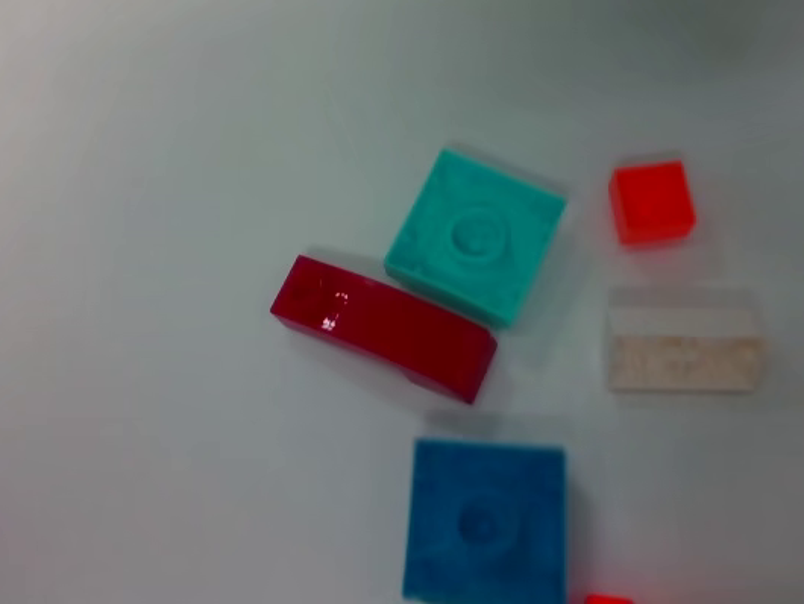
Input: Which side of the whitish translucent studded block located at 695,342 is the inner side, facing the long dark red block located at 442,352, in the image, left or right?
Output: left
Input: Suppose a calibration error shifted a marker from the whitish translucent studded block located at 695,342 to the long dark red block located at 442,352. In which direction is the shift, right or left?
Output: left
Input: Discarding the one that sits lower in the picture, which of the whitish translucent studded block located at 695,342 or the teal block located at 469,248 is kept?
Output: the teal block
